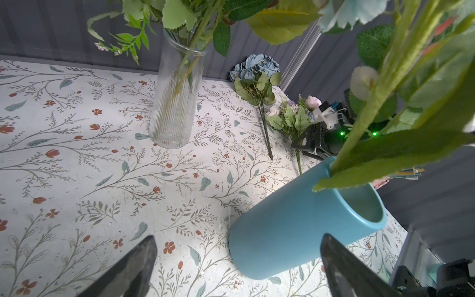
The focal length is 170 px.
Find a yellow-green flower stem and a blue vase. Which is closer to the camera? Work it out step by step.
Yellow-green flower stem: pixel (409, 41), depth ~ 8.8 cm
Blue vase: pixel (276, 235), depth ~ 19.7 cm
Depths: 8.8 < 19.7
Closer: yellow-green flower stem
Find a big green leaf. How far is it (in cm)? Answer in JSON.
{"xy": [281, 23], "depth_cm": 24.9}
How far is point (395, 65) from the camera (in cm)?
9.4
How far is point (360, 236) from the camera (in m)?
0.15
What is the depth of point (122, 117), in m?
0.36
